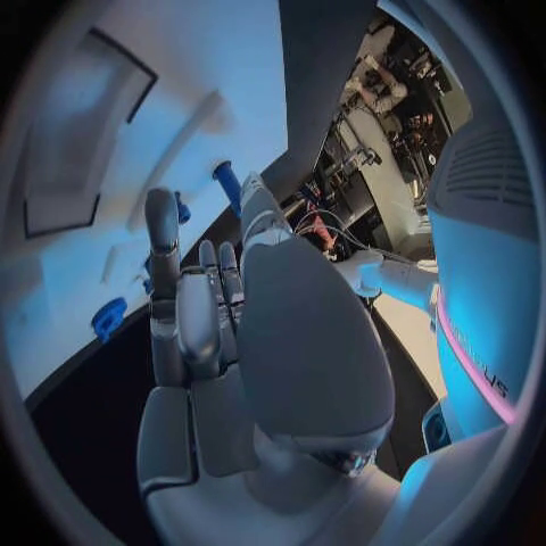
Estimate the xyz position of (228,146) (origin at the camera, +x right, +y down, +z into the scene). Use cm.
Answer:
(-3.5, -8.6, 11.1)

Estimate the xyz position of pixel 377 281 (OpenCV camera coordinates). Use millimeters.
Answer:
(333, 22, 404)

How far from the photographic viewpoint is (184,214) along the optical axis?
0.11 metres

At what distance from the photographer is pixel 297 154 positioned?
253 mm

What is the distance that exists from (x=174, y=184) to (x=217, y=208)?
11.8cm

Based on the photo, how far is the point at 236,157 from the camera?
5.32 inches

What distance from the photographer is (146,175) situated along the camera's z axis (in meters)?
0.07

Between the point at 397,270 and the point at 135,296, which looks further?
the point at 397,270

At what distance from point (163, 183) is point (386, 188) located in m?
3.14

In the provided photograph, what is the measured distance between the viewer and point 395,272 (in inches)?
13.92

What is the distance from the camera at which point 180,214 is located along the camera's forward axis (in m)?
0.11

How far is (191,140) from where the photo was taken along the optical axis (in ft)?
0.25

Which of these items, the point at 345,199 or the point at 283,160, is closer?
the point at 283,160

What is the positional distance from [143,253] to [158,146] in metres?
0.11

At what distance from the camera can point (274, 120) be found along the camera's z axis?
12.3 cm

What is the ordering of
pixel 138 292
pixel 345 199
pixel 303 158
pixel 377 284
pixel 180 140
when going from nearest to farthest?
pixel 180 140
pixel 138 292
pixel 303 158
pixel 377 284
pixel 345 199

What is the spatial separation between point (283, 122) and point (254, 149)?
0.136ft
